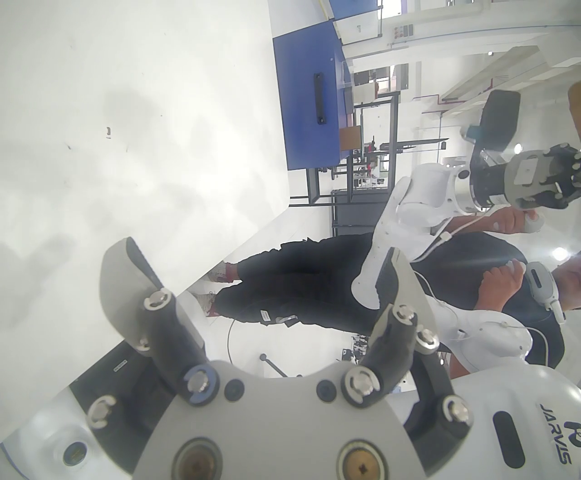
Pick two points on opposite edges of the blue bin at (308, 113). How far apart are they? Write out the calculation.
Real size ≈ 40.4 cm
Edge pixels: (308, 26), (324, 166)
Apparent size = √((324 − 308)² + (166 − 26)²) = 141 px
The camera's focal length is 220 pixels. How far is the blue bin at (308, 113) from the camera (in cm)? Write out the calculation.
Distance = focal length × real size ÷ apparent size = 220 × 40.4 ÷ 141 = 63.0 cm
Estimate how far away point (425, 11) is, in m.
3.912
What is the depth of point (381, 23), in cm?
420.0
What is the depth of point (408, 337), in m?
0.072
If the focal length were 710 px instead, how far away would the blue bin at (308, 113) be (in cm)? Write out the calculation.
Distance = focal length × real size ÷ apparent size = 710 × 40.4 ÷ 141 = 203.4 cm
